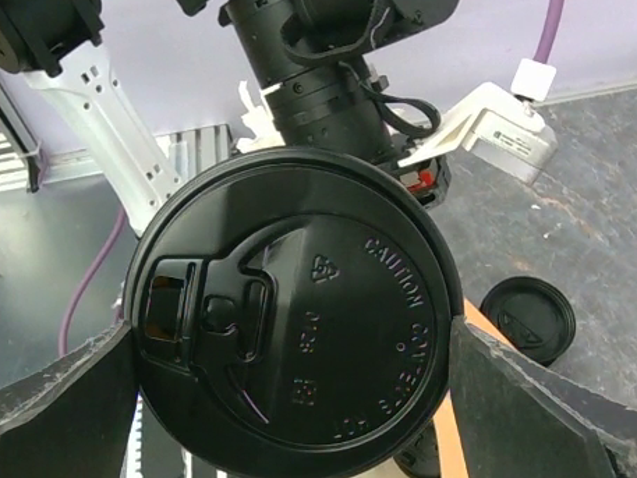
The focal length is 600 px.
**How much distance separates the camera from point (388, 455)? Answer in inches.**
5.8

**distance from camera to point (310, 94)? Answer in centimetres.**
31.2

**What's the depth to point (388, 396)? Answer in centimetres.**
14.7

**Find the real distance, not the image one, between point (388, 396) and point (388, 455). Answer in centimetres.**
1.5

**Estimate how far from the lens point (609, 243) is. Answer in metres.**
0.725

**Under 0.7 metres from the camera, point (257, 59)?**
yes

